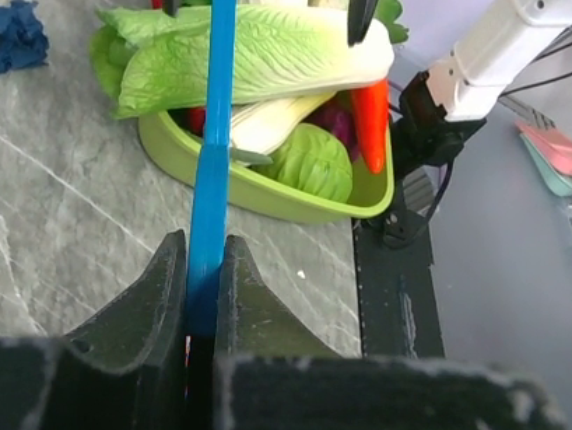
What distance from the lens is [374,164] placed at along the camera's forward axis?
535mm

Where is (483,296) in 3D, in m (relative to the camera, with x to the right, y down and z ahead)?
(0.246, 0.101, 0.721)

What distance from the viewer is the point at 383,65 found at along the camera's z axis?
53.1 centimetres

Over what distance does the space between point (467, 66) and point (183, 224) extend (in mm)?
308

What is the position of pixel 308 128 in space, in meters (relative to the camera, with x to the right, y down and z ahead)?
(0.021, -0.083, 0.522)

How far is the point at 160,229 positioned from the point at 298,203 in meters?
0.124

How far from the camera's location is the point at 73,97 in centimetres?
47.5

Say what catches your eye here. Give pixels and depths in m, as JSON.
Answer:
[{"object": "blue handle", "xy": [213, 95], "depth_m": 0.165}]

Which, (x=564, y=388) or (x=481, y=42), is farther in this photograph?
(x=564, y=388)

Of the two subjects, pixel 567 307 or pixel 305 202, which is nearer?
pixel 305 202

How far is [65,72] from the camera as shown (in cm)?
48.2

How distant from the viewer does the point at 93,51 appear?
15.46 inches

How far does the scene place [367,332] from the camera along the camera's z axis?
1.872 ft

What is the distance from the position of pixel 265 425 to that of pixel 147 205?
461mm

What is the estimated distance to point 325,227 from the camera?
0.602 m

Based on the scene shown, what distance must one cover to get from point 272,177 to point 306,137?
0.159ft

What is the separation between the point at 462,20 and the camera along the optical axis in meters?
0.873

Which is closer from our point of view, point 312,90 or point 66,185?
point 66,185
